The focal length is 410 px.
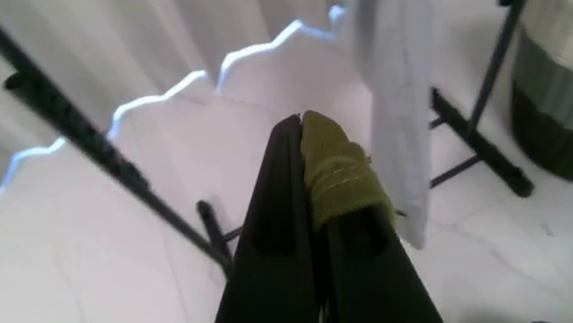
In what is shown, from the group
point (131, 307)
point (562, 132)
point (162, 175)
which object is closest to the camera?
point (562, 132)

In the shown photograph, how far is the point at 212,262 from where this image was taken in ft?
3.478

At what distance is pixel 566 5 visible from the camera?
2.289 ft

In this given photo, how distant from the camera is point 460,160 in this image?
1078 mm

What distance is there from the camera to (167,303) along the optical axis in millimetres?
1027

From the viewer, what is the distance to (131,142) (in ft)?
4.287

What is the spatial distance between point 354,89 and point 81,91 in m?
0.849

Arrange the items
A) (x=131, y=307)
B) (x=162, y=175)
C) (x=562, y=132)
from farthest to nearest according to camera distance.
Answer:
1. (x=162, y=175)
2. (x=131, y=307)
3. (x=562, y=132)

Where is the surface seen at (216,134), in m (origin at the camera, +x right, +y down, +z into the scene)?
(-0.220, -0.087, 1.261)

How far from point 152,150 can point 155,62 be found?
283 mm

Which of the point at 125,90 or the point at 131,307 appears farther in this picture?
the point at 125,90

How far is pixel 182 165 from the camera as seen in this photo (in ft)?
4.018

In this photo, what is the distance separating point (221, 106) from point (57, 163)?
22.95 inches

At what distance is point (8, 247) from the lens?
118.8cm

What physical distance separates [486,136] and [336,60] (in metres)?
0.510

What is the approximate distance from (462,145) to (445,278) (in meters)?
0.363

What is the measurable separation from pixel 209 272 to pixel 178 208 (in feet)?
0.703

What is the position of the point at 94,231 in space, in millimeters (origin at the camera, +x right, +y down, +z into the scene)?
(-562, 204, 1165)

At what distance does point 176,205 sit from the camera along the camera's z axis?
1.158 m

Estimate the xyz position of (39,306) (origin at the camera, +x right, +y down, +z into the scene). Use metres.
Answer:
(-0.671, 0.393, 1.078)

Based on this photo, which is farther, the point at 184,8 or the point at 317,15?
the point at 317,15

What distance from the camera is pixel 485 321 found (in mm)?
896
